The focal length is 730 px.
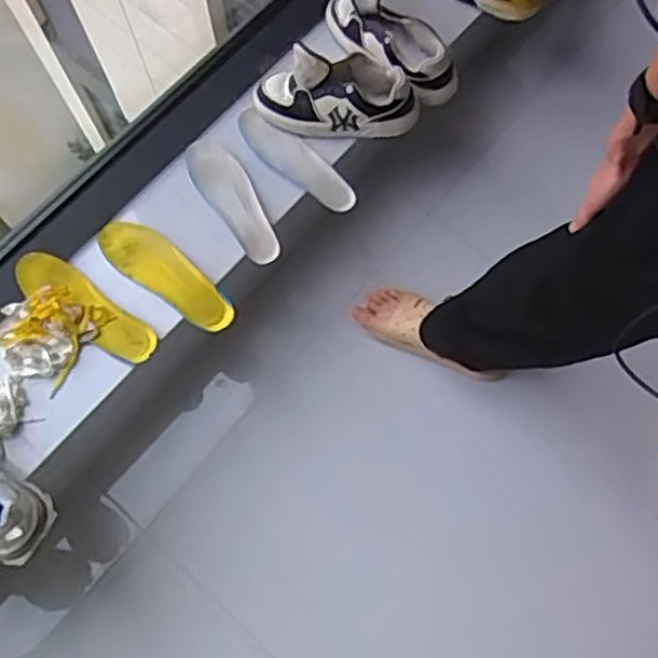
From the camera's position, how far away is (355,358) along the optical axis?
5.993ft

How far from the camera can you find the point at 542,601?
5.158 ft

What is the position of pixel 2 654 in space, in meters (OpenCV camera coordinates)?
(-0.969, 0.963, 2.244)

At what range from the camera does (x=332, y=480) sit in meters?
1.746

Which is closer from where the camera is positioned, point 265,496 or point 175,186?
point 175,186

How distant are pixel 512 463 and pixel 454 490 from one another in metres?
0.148

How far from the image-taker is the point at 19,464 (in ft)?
3.732

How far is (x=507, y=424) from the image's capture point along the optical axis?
5.706ft

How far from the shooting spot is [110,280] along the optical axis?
3.951 ft

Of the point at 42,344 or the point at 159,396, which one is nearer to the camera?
the point at 42,344

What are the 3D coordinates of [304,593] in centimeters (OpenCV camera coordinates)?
(-5.3, 57.8, 164.4)

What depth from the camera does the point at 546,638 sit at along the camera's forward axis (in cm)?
153.3

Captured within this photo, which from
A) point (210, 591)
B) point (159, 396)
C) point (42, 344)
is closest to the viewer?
point (42, 344)

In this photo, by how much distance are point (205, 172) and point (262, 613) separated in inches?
37.65

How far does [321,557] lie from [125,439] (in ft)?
1.902

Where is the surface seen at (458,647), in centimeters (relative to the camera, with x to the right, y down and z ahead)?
(27.1, 66.2, 156.8)

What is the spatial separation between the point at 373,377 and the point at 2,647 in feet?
4.609

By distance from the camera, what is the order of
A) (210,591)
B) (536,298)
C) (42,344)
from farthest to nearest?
1. (210,591)
2. (42,344)
3. (536,298)

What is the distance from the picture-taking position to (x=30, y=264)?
1.180 m

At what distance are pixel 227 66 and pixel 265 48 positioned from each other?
0.085 metres

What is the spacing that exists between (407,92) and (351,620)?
1.104m

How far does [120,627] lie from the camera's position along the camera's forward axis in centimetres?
158.0

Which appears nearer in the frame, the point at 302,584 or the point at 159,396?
the point at 159,396
